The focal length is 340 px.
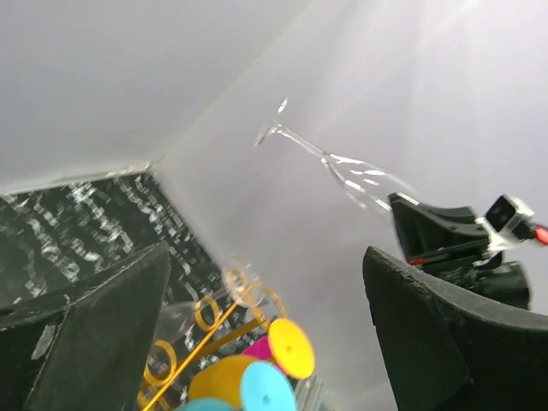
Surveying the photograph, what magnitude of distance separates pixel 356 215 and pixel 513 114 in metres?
0.37

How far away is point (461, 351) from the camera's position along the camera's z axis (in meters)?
0.07

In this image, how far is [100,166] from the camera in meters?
0.82

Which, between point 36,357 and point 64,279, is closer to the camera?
point 36,357

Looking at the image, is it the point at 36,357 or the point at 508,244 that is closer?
the point at 36,357

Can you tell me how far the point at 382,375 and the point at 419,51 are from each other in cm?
78.8

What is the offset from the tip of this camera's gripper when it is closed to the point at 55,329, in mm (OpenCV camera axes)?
(-43, 7, -79)

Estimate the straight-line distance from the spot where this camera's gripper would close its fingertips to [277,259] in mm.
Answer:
784

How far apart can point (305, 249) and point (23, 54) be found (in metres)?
0.69

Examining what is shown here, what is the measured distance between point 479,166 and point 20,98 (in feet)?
2.76

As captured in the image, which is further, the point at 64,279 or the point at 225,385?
the point at 64,279

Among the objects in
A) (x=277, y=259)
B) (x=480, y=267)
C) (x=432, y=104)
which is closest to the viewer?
(x=480, y=267)

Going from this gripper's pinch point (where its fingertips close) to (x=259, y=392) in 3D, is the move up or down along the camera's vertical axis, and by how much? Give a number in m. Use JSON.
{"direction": "down", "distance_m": 0.168}

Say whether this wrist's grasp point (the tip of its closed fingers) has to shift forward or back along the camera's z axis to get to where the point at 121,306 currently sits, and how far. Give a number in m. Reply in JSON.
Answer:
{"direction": "back", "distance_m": 0.048}

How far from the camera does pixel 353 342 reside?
2.904ft

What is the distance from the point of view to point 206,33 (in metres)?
0.67

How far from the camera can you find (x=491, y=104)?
667mm

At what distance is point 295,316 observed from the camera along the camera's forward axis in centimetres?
93.3

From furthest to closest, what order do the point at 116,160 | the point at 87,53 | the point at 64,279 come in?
the point at 116,160
the point at 64,279
the point at 87,53

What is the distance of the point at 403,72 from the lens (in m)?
0.72

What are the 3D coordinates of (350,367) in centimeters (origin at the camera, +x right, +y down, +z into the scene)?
(22.4, 43.3, 90.3)

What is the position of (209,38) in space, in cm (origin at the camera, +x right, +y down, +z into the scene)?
(-12.1, -34.9, 68.9)

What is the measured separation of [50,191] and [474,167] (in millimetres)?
886

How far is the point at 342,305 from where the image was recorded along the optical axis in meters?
0.88

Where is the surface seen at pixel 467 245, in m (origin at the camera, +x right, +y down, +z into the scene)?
(0.241, 0.045, 0.402)

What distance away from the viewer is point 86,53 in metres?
0.52

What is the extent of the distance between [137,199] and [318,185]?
0.47 metres
